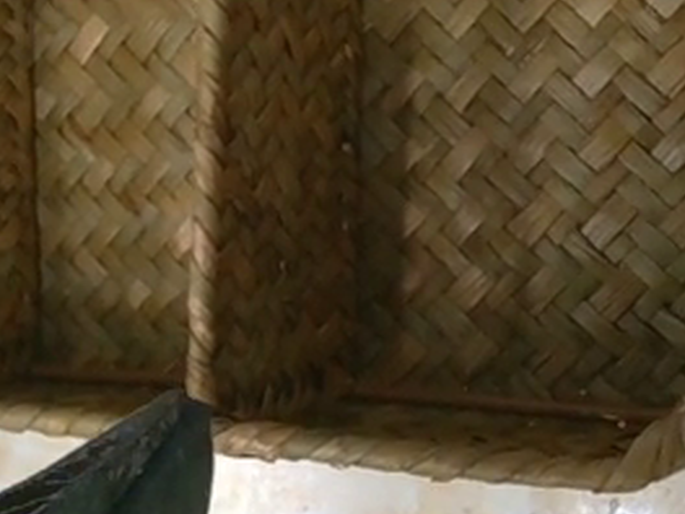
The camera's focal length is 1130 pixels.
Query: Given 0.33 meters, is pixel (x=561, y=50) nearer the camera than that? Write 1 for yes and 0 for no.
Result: 1
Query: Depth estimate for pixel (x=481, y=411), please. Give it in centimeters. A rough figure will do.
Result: 23 centimeters
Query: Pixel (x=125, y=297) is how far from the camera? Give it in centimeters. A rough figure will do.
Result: 27 centimeters
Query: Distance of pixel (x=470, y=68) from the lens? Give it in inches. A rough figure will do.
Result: 9 inches
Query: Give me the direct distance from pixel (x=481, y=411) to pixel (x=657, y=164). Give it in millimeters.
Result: 61 millimeters
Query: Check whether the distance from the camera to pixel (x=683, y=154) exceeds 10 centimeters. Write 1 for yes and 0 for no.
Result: 1
